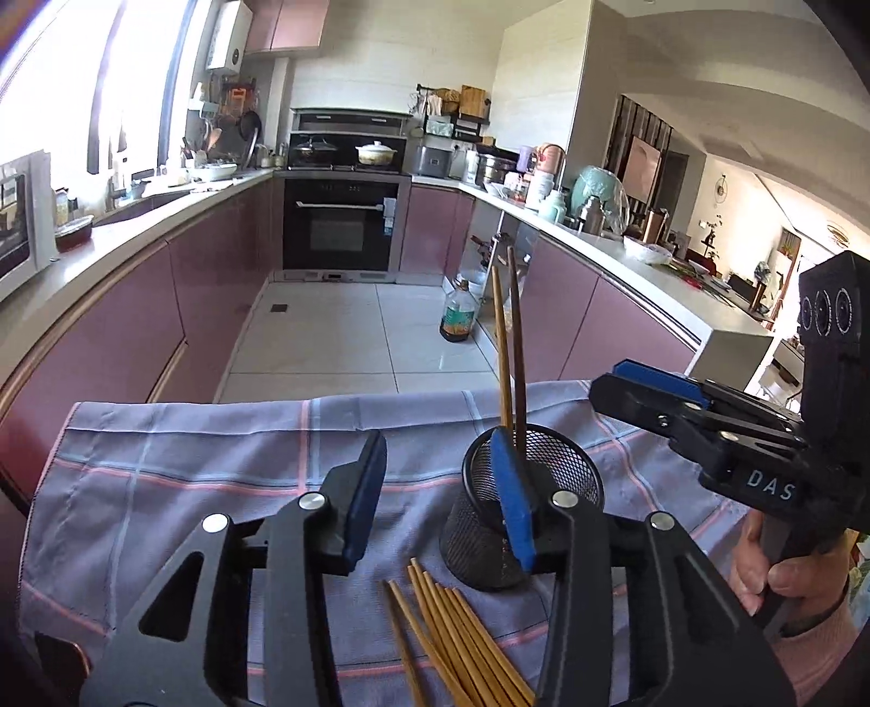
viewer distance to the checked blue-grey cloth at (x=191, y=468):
21.5 centimeters
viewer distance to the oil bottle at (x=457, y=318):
180.1 centimeters
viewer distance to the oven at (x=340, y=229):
208.2 centimeters
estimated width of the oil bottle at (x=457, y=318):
18.0 centimeters
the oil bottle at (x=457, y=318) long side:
34.0 centimeters
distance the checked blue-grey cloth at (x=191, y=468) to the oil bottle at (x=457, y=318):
164.0 centimeters
